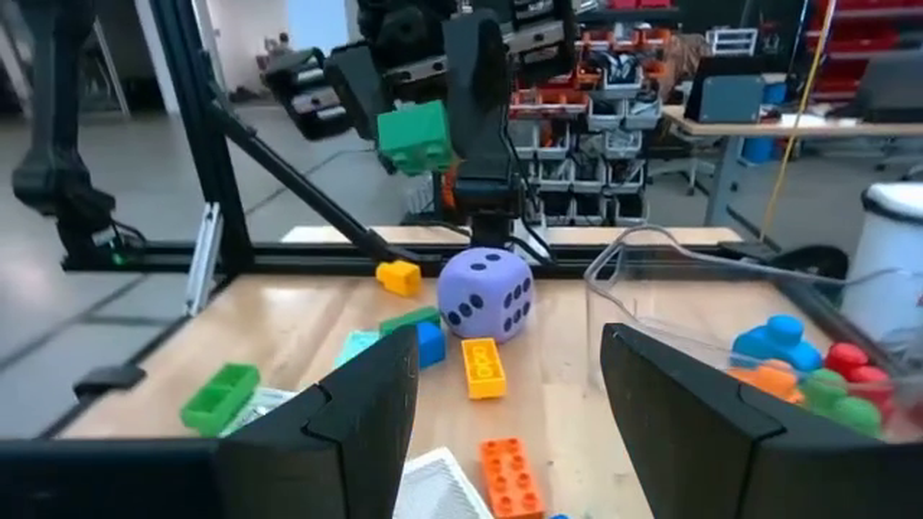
Input: If the camera faces along -z, as in OpenGL, which would have the smaller z coordinate, the blue brick at (x=430, y=336) or the green brick at (x=414, y=143)?
Output: The blue brick.
Input: If you push the blue brick at (x=430, y=336) sideways from its right side, as seen from the camera, does it move toward the gripper or away from the gripper?
Output: Away from the gripper.
Input: Suppose the orange brick at (x=514, y=499) and the blue brick at (x=430, y=336) were aligned directly in front of the lens, one behind the other. Which would hide the other, the orange brick at (x=514, y=499) or the blue brick at (x=430, y=336)?
Output: The orange brick.
Input: If the photo is revealed on screen with an upward wipe, which of the green brick at (x=414, y=143) or the purple die at (x=485, y=289) shows up first?
Output: The purple die.
